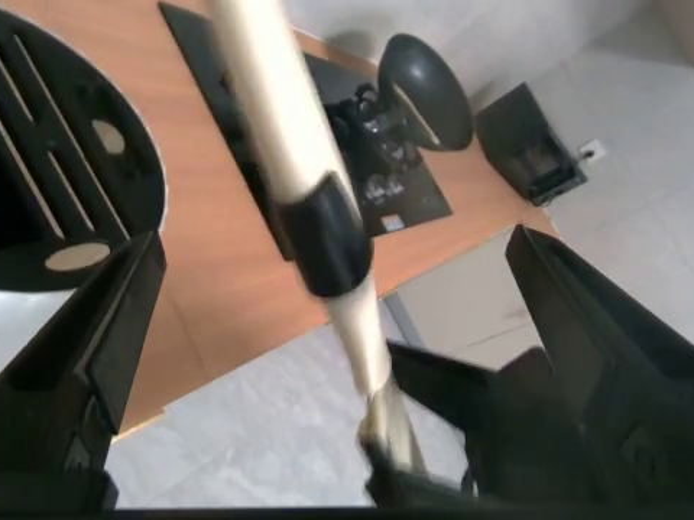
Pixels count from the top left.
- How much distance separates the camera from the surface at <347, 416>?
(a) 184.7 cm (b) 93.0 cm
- a
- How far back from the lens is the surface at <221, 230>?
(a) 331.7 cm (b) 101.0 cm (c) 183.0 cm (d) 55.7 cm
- d
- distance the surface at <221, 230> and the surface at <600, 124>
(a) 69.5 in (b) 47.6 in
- a
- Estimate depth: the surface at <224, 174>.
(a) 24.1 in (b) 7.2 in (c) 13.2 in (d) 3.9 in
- a
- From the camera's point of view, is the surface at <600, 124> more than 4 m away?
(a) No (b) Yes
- a
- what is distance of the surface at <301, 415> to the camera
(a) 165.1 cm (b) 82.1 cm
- a
